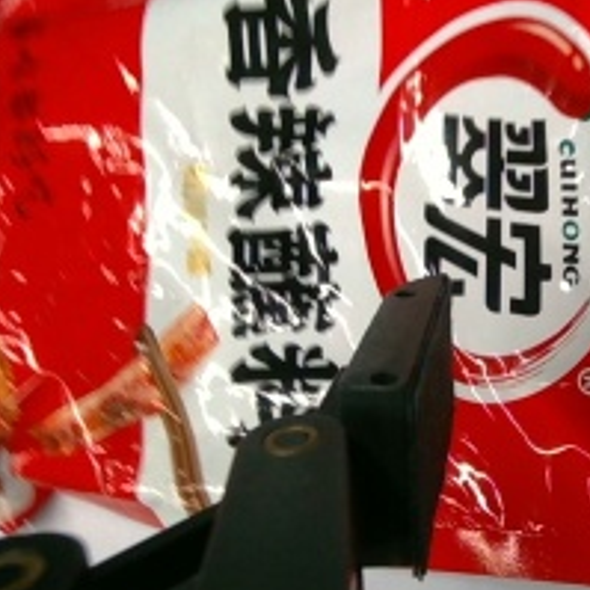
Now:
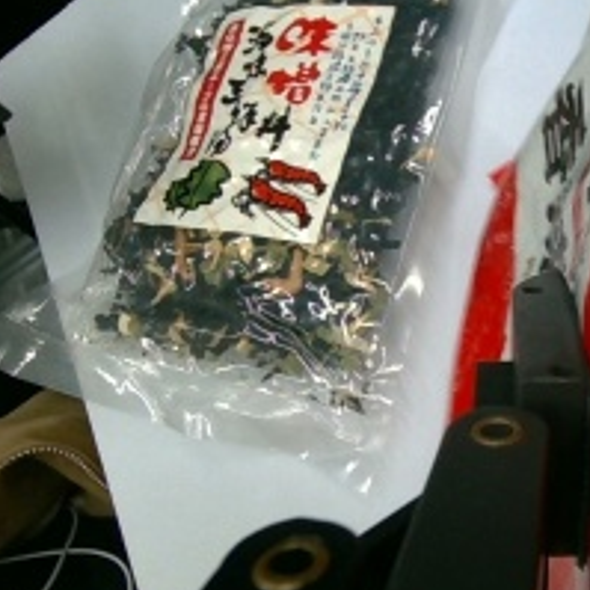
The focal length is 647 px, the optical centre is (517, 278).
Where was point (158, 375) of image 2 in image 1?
out of view
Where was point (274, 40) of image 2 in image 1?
out of view
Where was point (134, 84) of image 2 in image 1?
out of view
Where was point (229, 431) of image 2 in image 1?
out of view
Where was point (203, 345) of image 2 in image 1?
out of view
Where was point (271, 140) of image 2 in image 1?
out of view
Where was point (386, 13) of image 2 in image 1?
out of view
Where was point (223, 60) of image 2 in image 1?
out of view
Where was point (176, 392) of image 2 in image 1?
out of view
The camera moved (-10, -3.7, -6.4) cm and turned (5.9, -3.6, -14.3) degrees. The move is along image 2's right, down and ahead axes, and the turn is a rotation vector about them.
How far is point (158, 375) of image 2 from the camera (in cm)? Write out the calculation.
Match in image 1: out of view, so can't triangulate
Depth by eye ≈ 27.5 cm
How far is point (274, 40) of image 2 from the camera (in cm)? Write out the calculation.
Match in image 1: out of view, so can't triangulate
Depth by eye ≈ 30.7 cm
